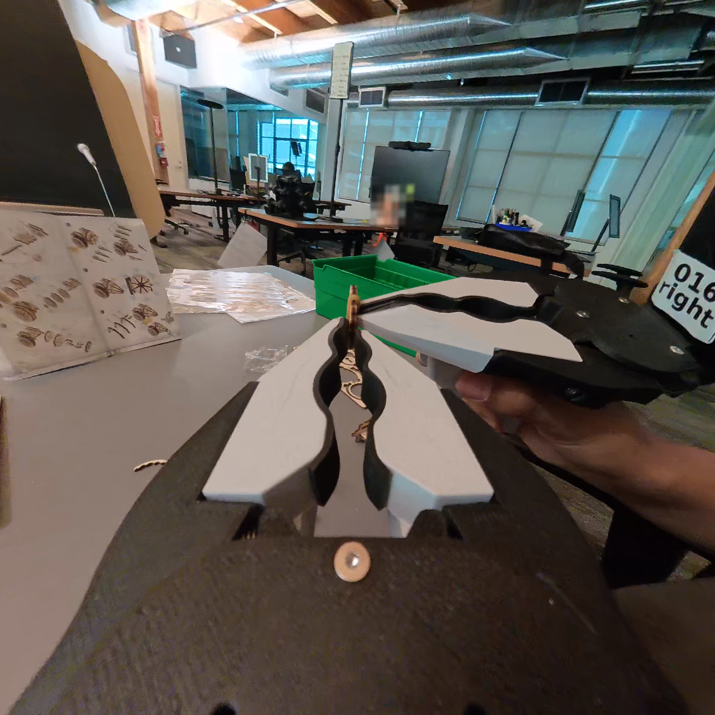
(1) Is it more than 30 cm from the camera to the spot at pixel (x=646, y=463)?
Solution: No.
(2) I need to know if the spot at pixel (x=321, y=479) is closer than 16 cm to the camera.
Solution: Yes.
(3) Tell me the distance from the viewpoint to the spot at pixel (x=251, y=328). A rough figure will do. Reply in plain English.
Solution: By my estimate, the spot at pixel (x=251, y=328) is 50 cm from the camera.
